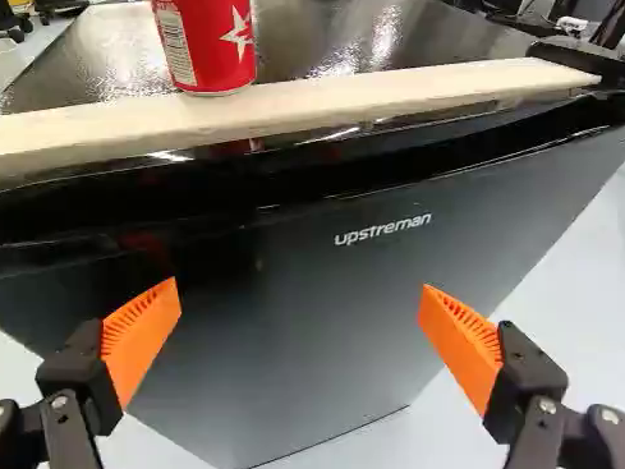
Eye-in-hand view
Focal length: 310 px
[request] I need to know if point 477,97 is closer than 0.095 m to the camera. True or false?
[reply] false
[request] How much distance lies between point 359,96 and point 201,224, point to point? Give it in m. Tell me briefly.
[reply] distance from point 359,96 to point 201,224 is roughly 0.130 m
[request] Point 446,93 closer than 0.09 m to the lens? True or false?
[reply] false
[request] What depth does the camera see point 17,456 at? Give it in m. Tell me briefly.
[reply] The distance between the lens and point 17,456 is 0.099 m.
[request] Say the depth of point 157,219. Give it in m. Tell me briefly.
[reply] Point 157,219 has a depth from the camera of 0.157 m.
